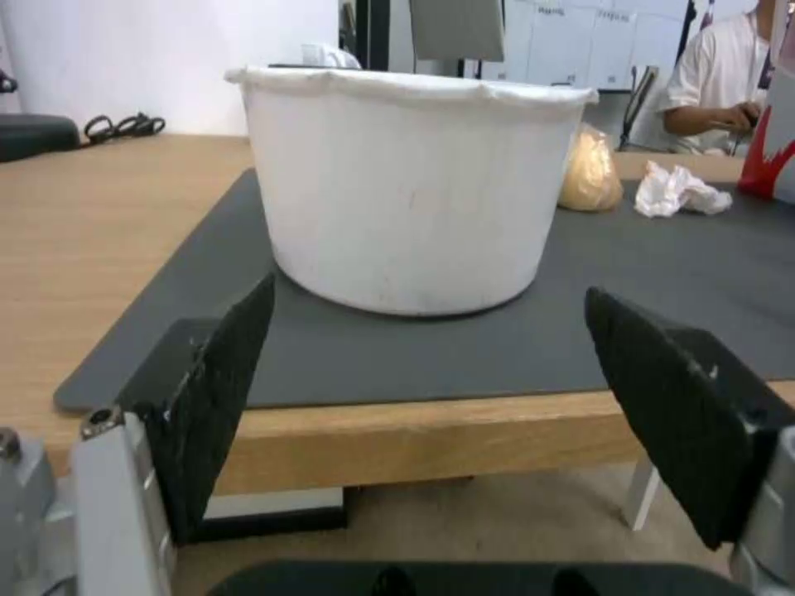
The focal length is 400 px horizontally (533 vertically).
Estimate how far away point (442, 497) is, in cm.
120.3
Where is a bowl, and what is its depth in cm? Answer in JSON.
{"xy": [410, 182], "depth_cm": 19.4}
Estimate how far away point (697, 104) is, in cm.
175.5
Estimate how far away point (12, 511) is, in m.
0.068
